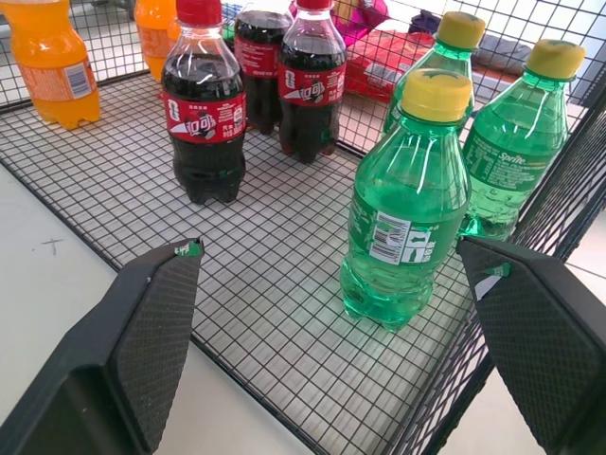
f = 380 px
Input: How far into the scene is the yellow screw cap at (436, 97), counting from the camera?
Output: Around 16.3 cm.
Input: How far into the scene is pixel (491, 151), counting from the camera?
Output: Around 26.3 cm.
Input: How far into the scene is pixel (370, 263), counting from the camera?
Output: Around 22.0 cm.
Input: How far into the scene is pixel (600, 274), counting from the camera?
Output: Around 31.8 cm.
Input: How far into the scene is pixel (22, 251), counting from the camera?
Output: Around 27.3 cm.
Input: How far into the scene is pixel (477, 146), counting from the camera?
Output: Around 27.1 cm.
Input: Checking: how far is pixel (88, 265) from my camera right now?
Output: Close to 27.0 cm.
Input: For this image, determine the depth of pixel (388, 365).
Output: Roughly 24.2 cm from the viewpoint.
